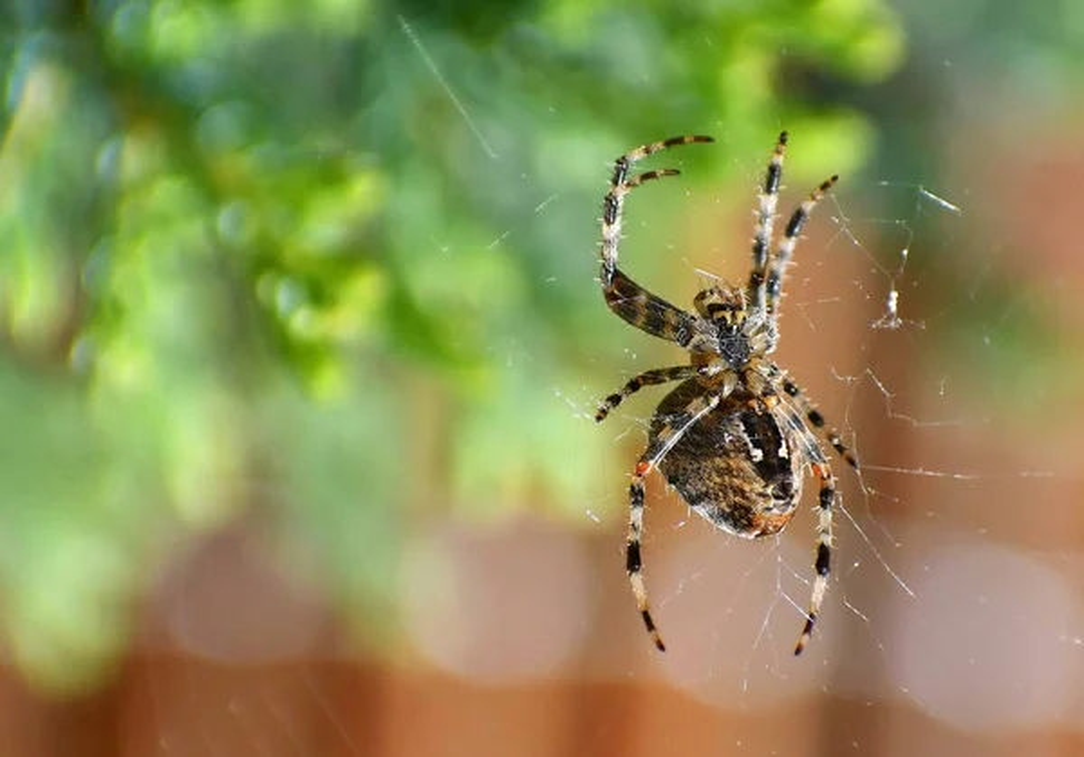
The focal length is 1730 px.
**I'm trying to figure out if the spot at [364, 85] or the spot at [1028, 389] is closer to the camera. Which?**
spot at [364, 85]

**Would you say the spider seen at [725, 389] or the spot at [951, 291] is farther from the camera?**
spot at [951, 291]

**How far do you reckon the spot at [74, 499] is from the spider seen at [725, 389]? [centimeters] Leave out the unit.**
5.1

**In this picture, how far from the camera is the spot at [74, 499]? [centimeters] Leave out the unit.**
13.4

